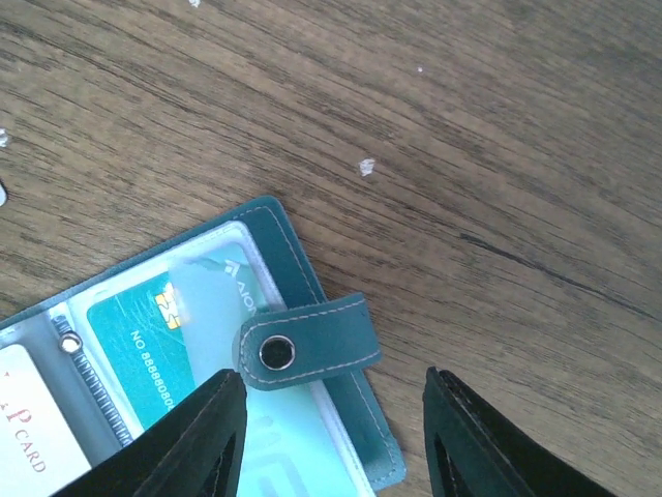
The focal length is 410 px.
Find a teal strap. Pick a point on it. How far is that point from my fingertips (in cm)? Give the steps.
Where the fingertips would meet: pixel (335, 394), depth: about 9.5 cm
Teal strap: pixel (332, 335), depth: about 11.3 cm
Ahead = object depth - fingertip depth = 11.3 - 9.5 = 1.8 cm
Right of the fingertips: about -0.1 cm
Down from the fingertips: about -1.0 cm
Distance = sqrt(ahead^2 + right^2 + down^2) = sqrt(1.8^2 + (-0.1)^2 + (-1.0)^2) = 2.1 cm
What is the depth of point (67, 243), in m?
0.127
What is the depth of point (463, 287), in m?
0.137
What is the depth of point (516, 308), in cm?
13.8
